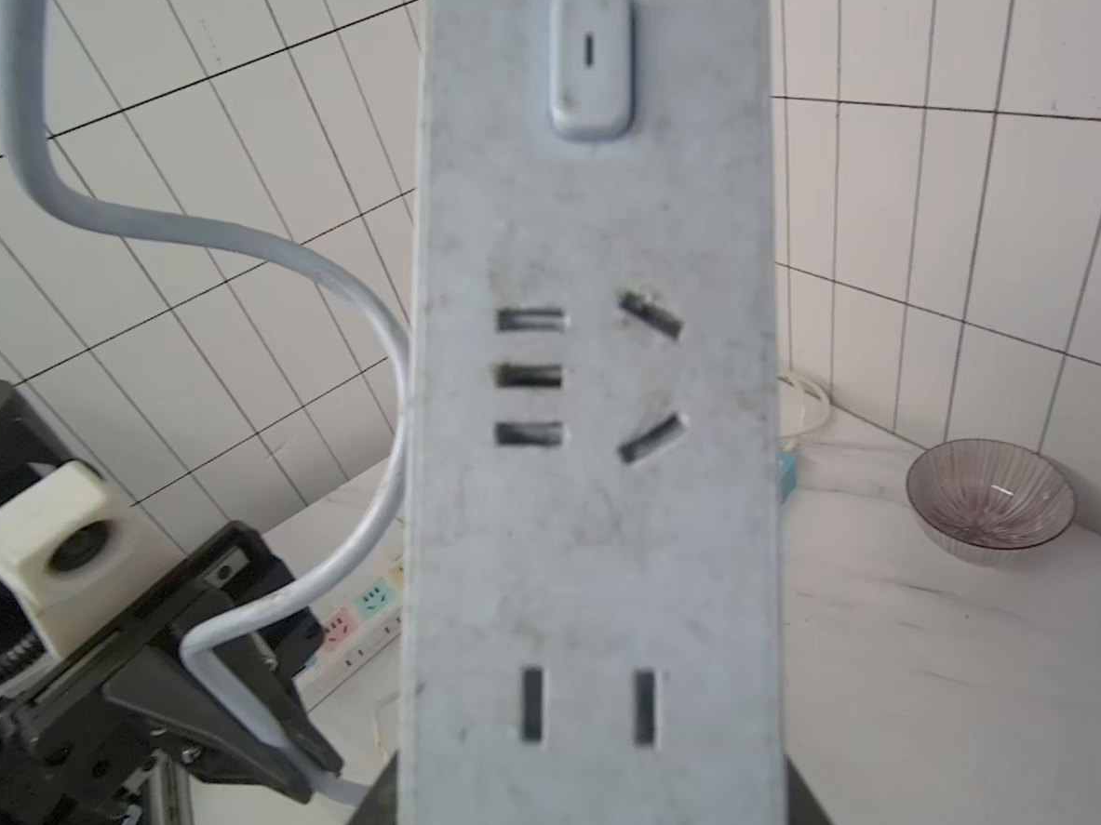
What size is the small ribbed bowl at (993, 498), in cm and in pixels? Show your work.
Actual size ≈ 10.8 cm
Edge pixels: (958, 440), (1024, 554)
Size in pixels = √((1024 − 958)² + (554 − 440)²) = 132 px
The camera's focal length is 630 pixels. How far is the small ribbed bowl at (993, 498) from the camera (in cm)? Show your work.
Depth = focal length × actual size ÷ size in pixels = 630 × 10.8 ÷ 132 = 51.5 cm
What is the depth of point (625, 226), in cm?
7.7
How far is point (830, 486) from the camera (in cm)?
63.3
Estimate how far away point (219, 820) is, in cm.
50.2
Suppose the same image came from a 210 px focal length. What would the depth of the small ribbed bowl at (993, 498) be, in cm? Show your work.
Depth = focal length × actual size ÷ size in pixels = 210 × 10.8 ÷ 132 = 17.2 cm
